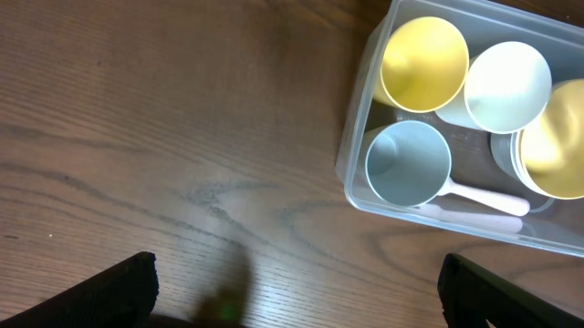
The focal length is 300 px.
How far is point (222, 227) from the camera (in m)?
0.339
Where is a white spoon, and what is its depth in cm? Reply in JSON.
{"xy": [479, 197], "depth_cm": 35.1}
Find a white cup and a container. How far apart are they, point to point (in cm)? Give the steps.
White cup: at (508, 87), depth ≈ 26.5 cm
Container: at (359, 137), depth ≈ 24.2 cm
Offset in the image plane ≈ 14.9 cm
Depth offset = 26.5 - 24.2 = 2.3 cm
Total distance = √(offset in the image plane² + depth offset²) = √(14.9² + 2.3²) = 15.1 cm
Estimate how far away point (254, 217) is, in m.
0.341
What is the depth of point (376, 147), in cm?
33.2
